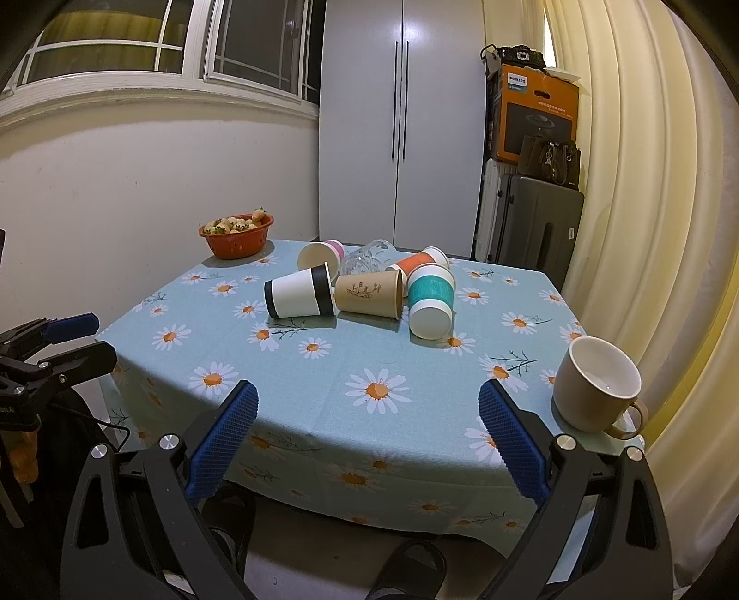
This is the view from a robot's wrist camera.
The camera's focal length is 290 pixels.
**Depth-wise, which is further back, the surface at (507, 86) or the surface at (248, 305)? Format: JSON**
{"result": "surface at (507, 86)"}

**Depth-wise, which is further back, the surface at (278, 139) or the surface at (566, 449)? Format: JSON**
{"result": "surface at (278, 139)"}

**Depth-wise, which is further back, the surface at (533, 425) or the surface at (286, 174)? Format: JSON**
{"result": "surface at (286, 174)"}

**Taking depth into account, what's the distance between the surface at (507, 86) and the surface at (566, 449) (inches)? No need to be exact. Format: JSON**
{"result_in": 61}

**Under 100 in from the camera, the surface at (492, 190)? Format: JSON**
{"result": true}

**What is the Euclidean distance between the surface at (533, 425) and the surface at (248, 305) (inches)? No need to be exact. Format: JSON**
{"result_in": 17}

